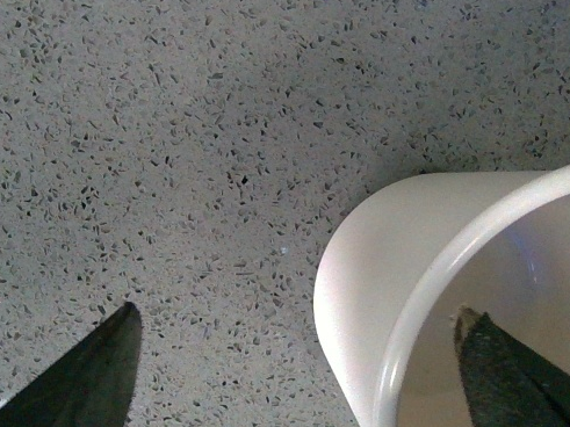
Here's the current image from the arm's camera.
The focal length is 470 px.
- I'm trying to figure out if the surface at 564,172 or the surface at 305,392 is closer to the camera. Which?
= surface at 564,172
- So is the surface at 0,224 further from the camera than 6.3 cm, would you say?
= Yes
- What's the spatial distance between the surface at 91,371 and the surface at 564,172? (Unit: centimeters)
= 8.5
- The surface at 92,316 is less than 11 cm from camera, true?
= No
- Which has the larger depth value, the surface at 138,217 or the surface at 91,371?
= surface at 138,217
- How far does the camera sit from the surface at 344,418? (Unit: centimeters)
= 16.4
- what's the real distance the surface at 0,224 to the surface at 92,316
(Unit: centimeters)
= 4.2
